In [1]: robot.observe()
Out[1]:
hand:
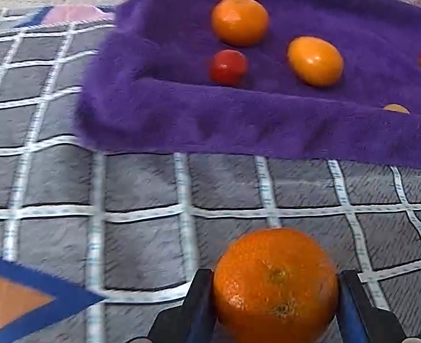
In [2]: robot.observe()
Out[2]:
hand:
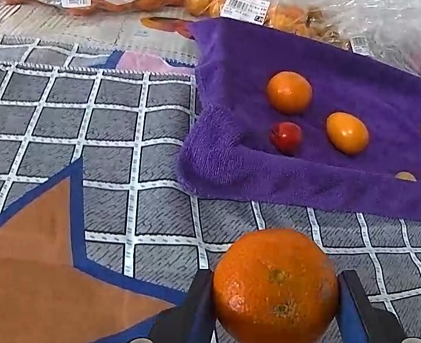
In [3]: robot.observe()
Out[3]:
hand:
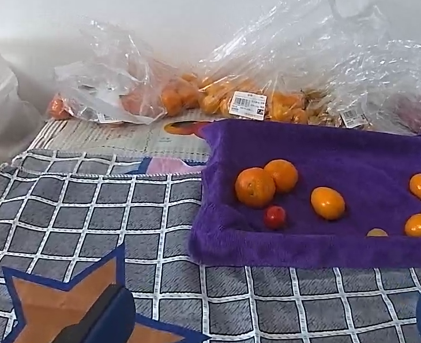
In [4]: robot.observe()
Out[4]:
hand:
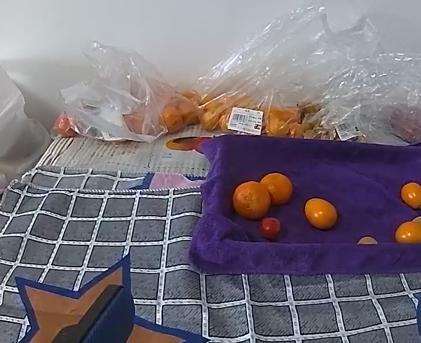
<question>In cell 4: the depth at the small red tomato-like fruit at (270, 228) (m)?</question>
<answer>0.361 m</answer>
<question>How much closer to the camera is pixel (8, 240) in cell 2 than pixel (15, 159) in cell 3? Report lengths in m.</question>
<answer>0.241 m</answer>
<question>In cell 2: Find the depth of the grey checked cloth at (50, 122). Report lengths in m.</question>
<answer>0.248 m</answer>
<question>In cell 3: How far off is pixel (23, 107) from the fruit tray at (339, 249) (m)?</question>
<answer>0.558 m</answer>
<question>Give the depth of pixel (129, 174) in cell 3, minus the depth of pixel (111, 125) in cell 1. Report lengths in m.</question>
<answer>0.256 m</answer>
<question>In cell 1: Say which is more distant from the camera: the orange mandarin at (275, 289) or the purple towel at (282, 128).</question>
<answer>the purple towel</answer>
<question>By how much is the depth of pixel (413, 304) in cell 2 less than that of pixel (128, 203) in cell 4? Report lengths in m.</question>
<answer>0.222 m</answer>
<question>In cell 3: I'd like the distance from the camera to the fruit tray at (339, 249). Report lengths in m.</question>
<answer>0.298 m</answer>
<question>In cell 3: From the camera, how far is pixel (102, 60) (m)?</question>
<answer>0.400 m</answer>
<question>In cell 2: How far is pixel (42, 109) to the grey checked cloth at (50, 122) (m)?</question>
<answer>0.017 m</answer>
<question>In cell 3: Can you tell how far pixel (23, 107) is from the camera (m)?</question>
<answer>0.565 m</answer>
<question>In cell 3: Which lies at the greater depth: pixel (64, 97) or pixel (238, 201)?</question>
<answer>pixel (64, 97)</answer>
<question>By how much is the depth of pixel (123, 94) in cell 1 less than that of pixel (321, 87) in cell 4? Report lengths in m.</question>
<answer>0.386 m</answer>
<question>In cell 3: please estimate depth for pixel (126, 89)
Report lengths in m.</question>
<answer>0.413 m</answer>
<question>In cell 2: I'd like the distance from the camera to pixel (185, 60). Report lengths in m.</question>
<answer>0.342 m</answer>
